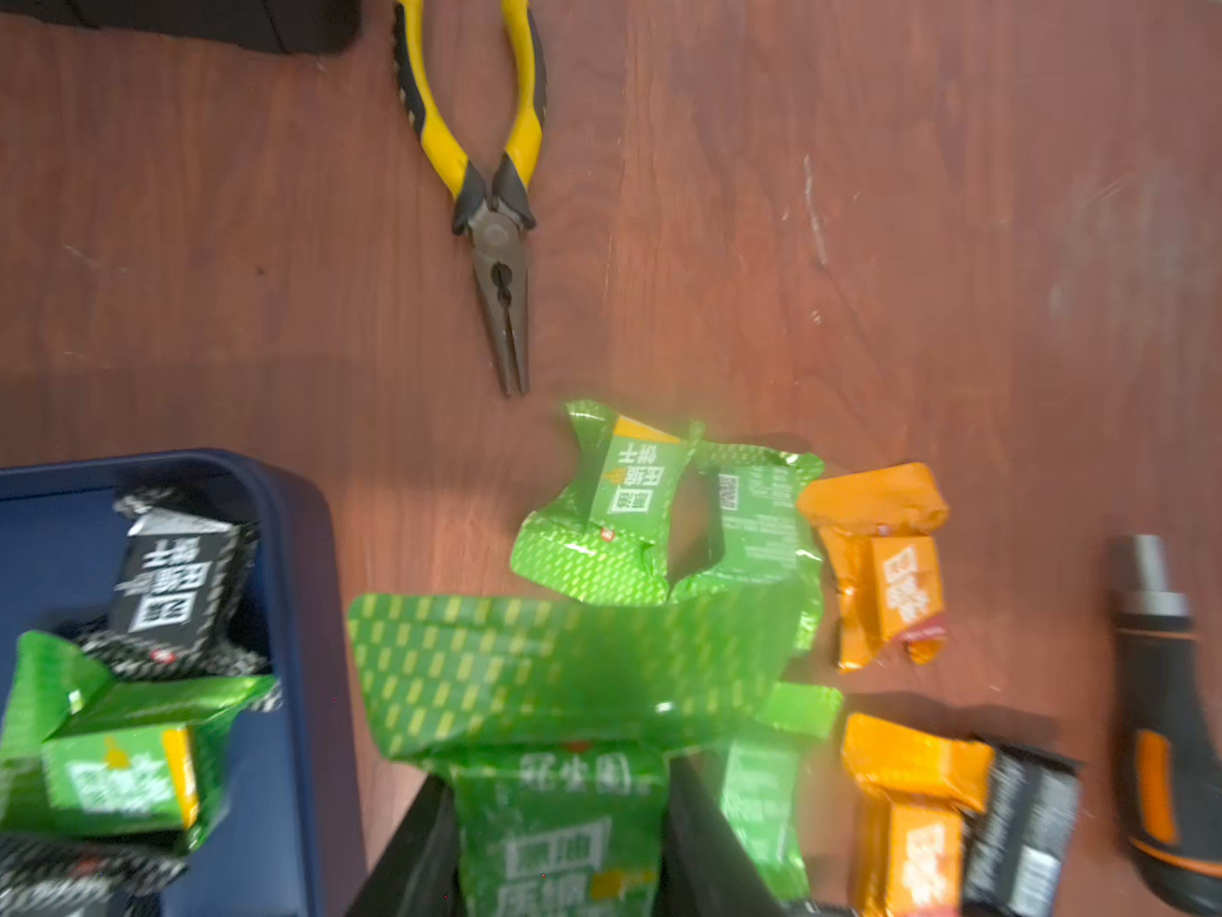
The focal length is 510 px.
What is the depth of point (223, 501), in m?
0.192
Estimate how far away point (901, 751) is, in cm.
22.7
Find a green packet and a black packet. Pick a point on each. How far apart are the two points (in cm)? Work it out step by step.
Green packet: pixel (590, 545), depth ≈ 20.8 cm
Black packet: pixel (1023, 829), depth ≈ 22.8 cm
Gap across the image ≈ 22.9 cm
Depth gap = 22.8 - 20.8 = 2.0 cm
Straight-line distance = √(gap across the image² + depth gap²) = √(22.9² + 2.0²) = 23.0 cm
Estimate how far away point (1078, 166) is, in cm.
29.2
